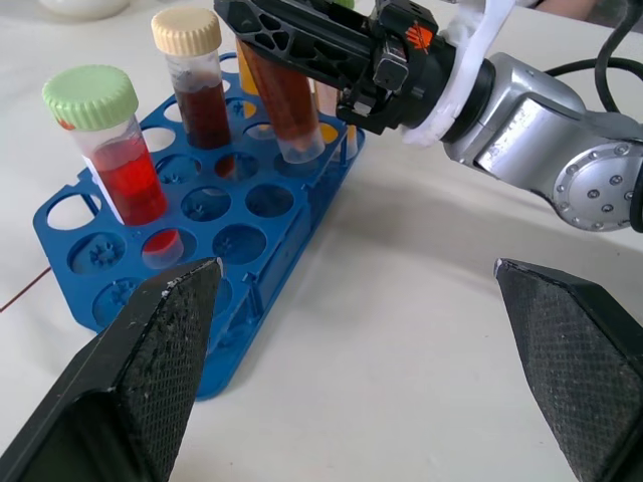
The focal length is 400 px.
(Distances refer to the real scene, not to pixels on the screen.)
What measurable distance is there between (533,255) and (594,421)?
218 mm

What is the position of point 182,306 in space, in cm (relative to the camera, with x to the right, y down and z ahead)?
(-2.7, 1.2, 7.6)

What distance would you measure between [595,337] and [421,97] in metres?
0.142

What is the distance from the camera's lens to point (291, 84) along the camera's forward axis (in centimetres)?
20.1

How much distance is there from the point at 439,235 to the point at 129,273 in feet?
0.635

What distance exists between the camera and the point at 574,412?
0.231 feet

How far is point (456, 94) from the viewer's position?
17.9 centimetres

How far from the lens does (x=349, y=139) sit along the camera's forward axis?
29.0cm

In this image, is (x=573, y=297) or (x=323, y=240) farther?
(x=323, y=240)

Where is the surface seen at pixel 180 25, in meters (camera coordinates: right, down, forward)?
(-0.070, -0.107, 0.194)

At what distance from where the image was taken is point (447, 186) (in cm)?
30.3

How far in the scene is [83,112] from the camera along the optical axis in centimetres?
16.0

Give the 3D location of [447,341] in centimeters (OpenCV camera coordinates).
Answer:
(7.1, 5.7, 22.6)

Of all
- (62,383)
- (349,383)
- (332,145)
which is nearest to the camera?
(62,383)

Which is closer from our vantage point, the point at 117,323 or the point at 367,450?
the point at 117,323

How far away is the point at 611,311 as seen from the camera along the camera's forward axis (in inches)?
2.65

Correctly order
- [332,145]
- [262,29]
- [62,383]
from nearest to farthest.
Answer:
[62,383]
[262,29]
[332,145]

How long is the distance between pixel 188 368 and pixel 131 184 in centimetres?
14.4

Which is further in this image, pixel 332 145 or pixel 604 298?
pixel 332 145

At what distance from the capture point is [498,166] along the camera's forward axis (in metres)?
0.208

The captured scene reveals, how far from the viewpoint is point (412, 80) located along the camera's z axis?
17.4cm

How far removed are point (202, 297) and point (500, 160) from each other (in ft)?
0.575

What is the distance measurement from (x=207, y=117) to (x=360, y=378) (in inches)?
6.76
